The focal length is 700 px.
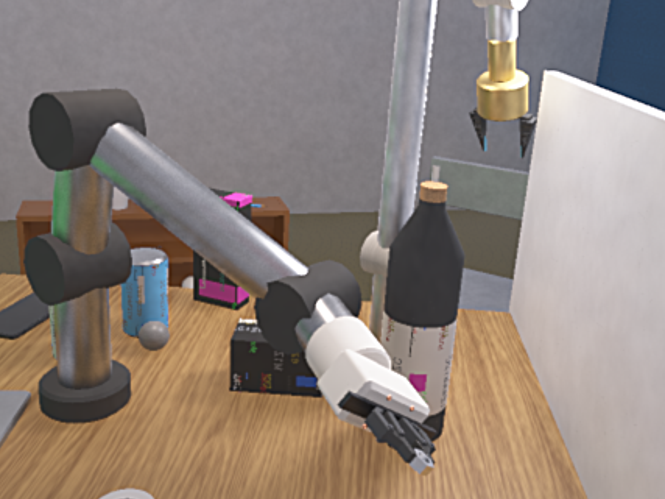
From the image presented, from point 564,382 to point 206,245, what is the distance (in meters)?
0.480

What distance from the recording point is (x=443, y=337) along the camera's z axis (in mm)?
801

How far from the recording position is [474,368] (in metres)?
1.027

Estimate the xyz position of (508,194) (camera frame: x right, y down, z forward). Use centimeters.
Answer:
(60.3, -18.9, 235.5)

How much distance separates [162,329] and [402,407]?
0.491m

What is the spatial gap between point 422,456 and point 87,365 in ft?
1.476

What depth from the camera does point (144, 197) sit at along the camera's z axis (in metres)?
0.742

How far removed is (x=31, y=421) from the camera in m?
0.854

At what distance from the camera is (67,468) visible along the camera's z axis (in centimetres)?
77.6

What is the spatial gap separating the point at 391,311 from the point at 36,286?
407 mm

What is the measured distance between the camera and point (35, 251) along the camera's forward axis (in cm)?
80.6

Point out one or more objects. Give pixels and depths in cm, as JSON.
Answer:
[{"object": "phone", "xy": [14, 318], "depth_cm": 108.5}, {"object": "box", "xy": [267, 367], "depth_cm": 92.1}, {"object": "bottle", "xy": [424, 301], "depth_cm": 77.9}, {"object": "ball", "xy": [153, 336], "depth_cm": 100.7}]

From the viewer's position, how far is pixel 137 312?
3.431 ft

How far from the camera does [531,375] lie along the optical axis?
1018 millimetres

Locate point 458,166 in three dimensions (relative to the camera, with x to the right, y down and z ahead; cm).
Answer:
(44.3, -29.1, 241.6)
